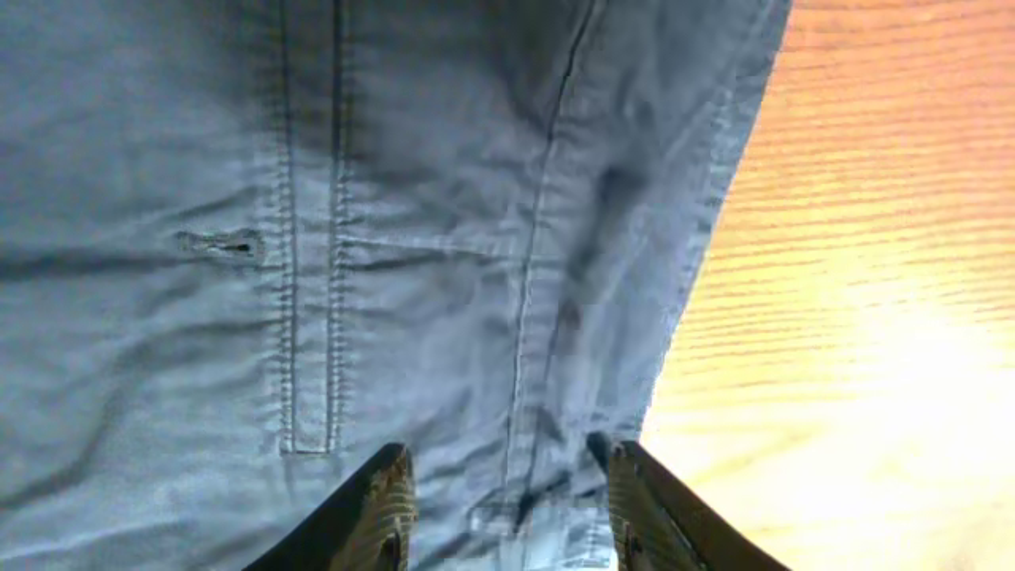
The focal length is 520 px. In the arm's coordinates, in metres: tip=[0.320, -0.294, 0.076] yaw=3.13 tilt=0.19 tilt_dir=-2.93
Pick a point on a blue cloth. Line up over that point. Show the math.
Blue cloth: at (360, 203)
Where the gripper would land: (461, 285)
Gap right in the image ≈ -0.029 m
Gap up in the image ≈ 0.030 m
Image right, in the arm's axes = (cos(yaw), sin(yaw)) = (cos(3.13), sin(3.13)) = (-1.000, 0.012)
Image up, in the arm's axes = (-sin(yaw), cos(yaw)) = (-0.012, -1.000)
Move = gap right × image right + gap up × image up = -0.029 × (-1.000, 0.012) + 0.030 × (-0.012, -1.000) = (0.029, -0.030) m
New position = tip + move = (0.320, -0.294) + (0.029, -0.030) = (0.349, -0.324) m
Length of the move = √(0.029² + (-0.030)²) = 0.042 m
Lined up before the move (within 0.02 m)? 0.042 ≥ 0.02, so no
